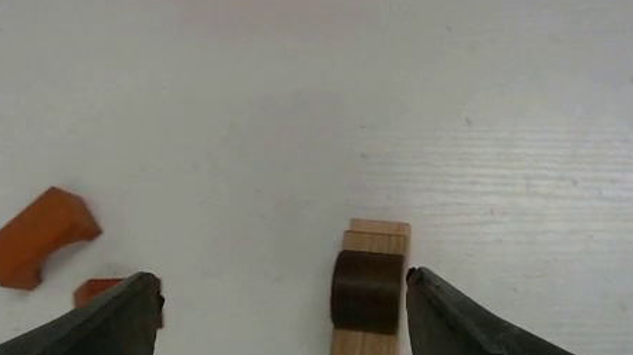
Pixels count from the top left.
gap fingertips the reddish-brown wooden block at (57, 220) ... 216 mm
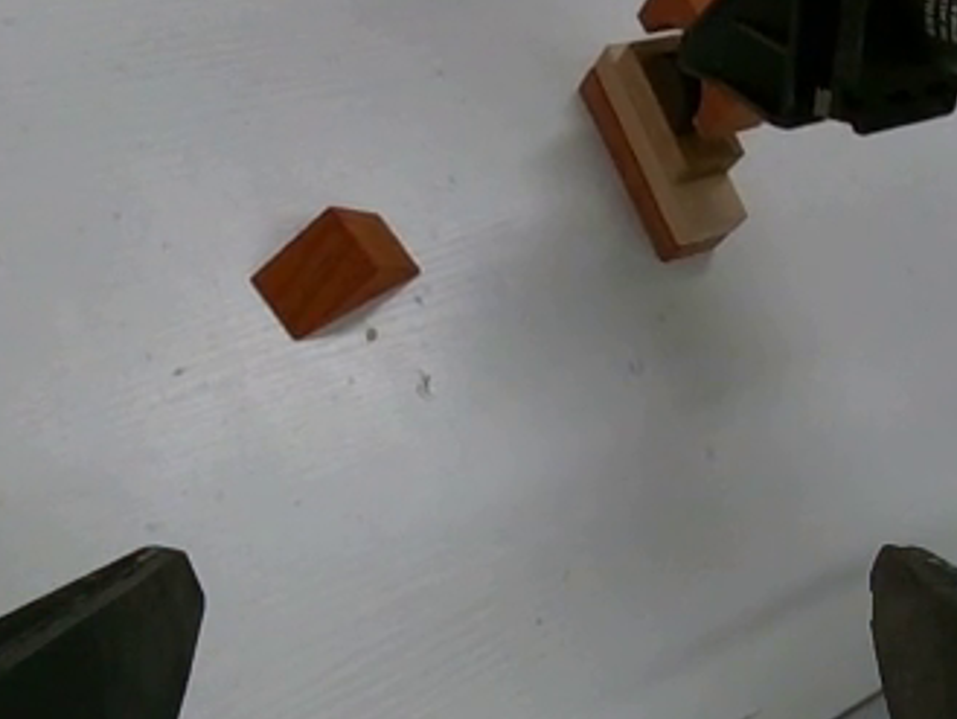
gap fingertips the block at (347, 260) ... 273 mm
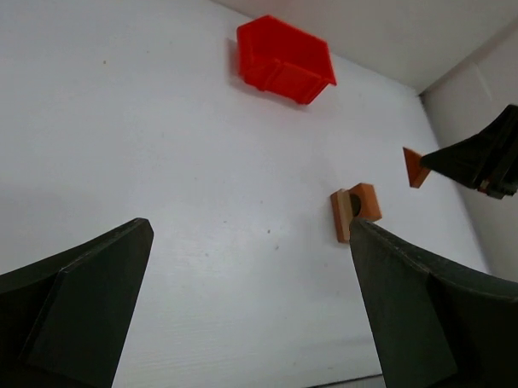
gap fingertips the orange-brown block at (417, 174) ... 363 mm
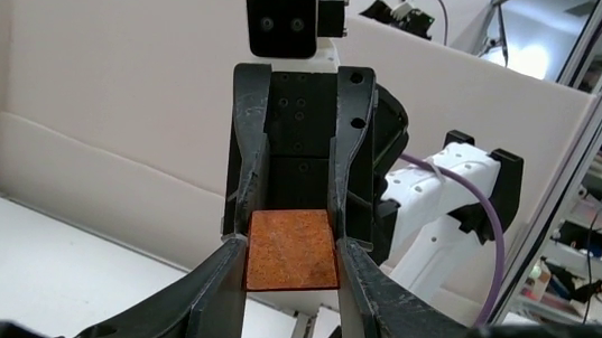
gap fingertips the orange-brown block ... 5 mm
